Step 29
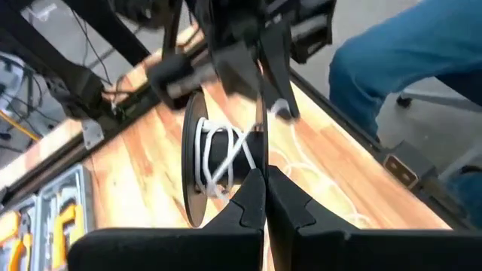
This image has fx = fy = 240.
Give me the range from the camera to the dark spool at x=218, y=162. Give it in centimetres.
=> 12.4
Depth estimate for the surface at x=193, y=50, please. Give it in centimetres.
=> 58.6
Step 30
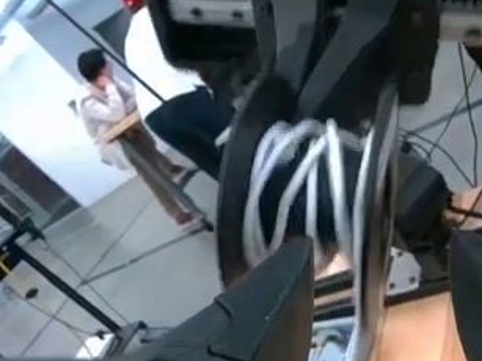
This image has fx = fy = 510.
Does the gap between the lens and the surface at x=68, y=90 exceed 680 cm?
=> No
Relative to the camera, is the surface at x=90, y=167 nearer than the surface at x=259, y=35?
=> No
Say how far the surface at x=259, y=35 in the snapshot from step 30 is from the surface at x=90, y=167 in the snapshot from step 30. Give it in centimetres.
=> 484.4
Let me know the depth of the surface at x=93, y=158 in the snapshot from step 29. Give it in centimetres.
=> 57.1
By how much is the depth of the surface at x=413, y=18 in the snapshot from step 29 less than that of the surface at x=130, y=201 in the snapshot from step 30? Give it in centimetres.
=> 447.3
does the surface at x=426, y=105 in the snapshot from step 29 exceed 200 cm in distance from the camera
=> No
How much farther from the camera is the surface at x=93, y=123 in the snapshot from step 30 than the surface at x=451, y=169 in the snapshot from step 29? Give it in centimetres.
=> 275.0
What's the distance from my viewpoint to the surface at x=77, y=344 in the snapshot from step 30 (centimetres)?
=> 342.4
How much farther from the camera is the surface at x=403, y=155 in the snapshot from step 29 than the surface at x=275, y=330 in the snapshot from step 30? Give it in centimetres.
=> 22.7
